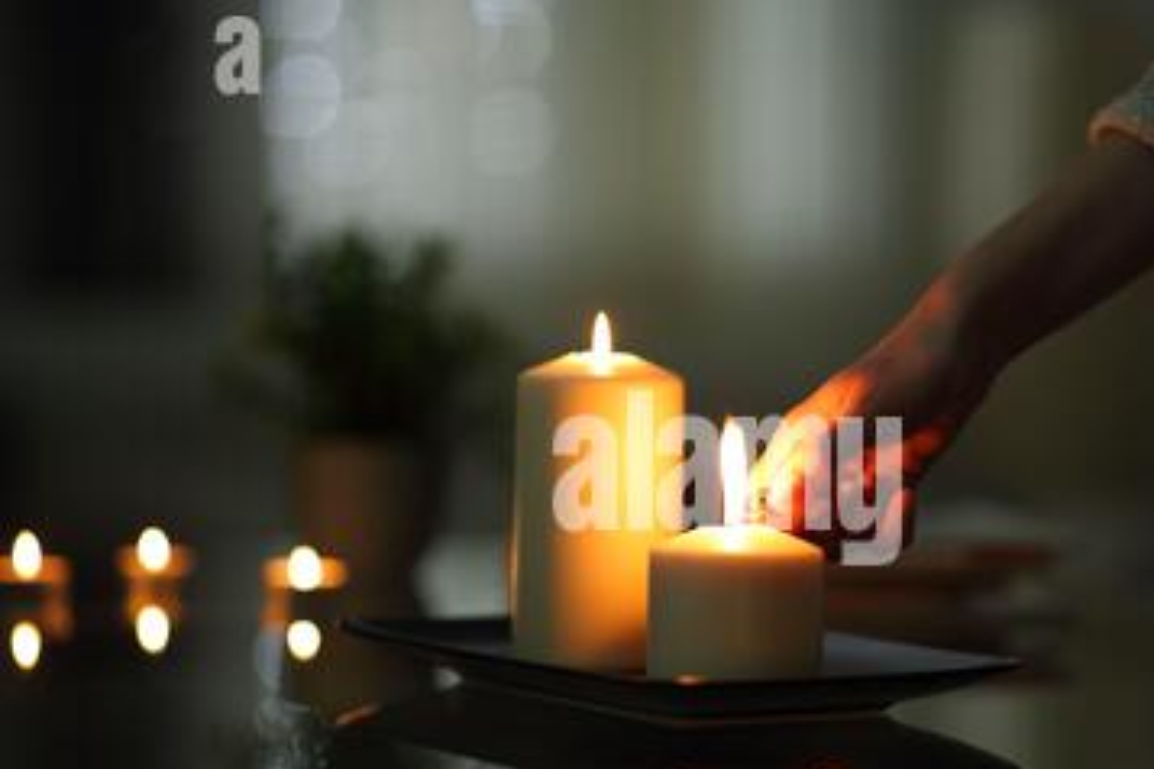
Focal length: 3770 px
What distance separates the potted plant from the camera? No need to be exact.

2.7 meters

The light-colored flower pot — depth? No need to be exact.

2.7 meters

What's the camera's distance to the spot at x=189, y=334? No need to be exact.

3.6 meters

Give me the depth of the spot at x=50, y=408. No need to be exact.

3.6 meters

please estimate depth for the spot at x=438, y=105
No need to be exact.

3.6 meters

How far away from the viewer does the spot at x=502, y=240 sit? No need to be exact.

3.6 meters

